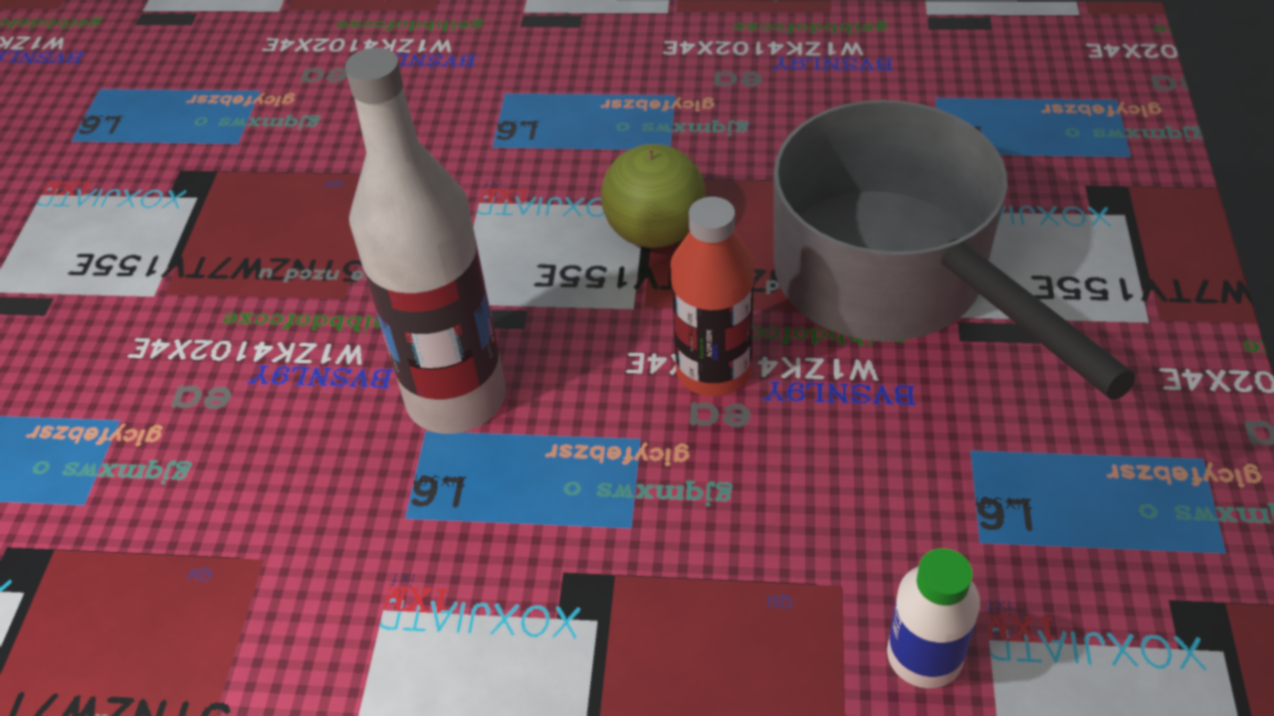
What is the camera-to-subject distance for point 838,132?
1.034 meters

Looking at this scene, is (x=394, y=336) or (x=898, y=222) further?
(x=898, y=222)

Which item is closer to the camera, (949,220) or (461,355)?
(461,355)

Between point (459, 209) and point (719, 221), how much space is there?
0.168 metres

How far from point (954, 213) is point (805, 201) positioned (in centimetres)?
12.0

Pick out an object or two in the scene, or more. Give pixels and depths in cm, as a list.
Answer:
- bottle (934, 620): 74.8 cm

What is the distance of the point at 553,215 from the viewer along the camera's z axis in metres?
1.093

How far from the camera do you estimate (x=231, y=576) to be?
881 millimetres

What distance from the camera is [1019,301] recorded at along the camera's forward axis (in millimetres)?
860

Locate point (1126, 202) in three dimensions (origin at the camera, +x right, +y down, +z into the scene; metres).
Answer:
(0.400, -0.127, 1.067)

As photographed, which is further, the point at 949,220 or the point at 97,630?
the point at 949,220

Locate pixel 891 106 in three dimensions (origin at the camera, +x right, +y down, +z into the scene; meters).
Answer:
(0.199, -0.196, 1.020)

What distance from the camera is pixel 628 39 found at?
124.6 cm

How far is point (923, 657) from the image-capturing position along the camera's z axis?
0.775 m

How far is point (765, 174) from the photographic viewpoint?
3.649 feet

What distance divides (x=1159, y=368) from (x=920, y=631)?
33.1cm

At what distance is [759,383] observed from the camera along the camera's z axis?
3.166 feet

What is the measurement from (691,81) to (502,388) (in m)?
0.396
